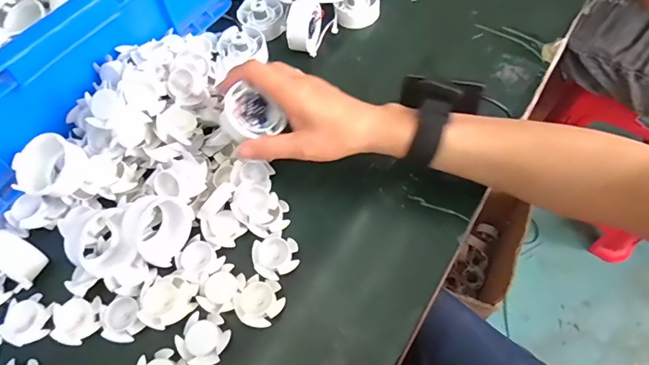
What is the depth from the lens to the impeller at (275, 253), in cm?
37.2
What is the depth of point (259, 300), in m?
0.346
